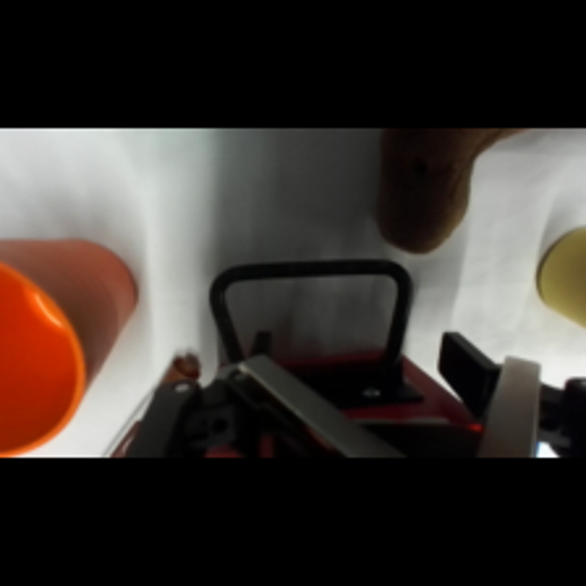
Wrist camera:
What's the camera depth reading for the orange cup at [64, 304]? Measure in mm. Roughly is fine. Roughly 107 millimeters.
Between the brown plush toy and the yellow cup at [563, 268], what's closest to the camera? The closer one is the brown plush toy.
